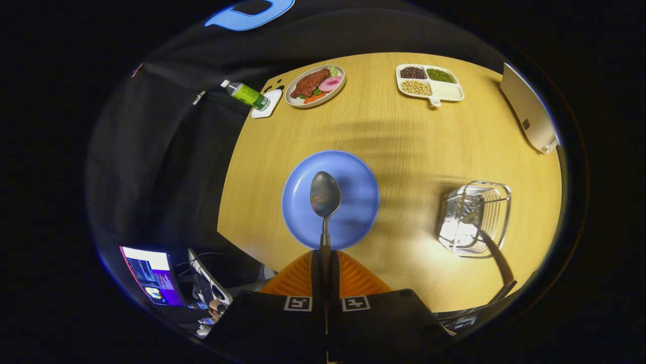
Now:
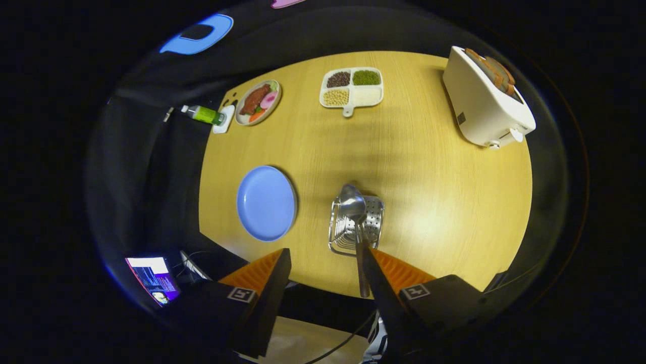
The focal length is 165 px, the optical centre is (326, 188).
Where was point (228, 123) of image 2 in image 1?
[273, 106]
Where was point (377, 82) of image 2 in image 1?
[453, 81]
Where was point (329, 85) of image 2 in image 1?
[404, 76]
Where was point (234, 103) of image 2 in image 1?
[280, 88]
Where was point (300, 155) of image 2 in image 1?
[379, 142]
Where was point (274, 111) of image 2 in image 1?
[338, 95]
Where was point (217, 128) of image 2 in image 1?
[257, 112]
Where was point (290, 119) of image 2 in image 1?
[362, 103]
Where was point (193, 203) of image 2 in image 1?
[211, 198]
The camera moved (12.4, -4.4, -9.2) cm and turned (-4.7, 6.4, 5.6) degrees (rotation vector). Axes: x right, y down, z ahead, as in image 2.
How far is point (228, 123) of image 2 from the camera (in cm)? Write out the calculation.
In image 1: (273, 106)
Lens distortion: too large to triangulate
Depth by eye: about 53.1 cm
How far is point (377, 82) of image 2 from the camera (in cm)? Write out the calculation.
In image 1: (453, 81)
Lens distortion: too large to triangulate
Depth by eye: about 31.7 cm
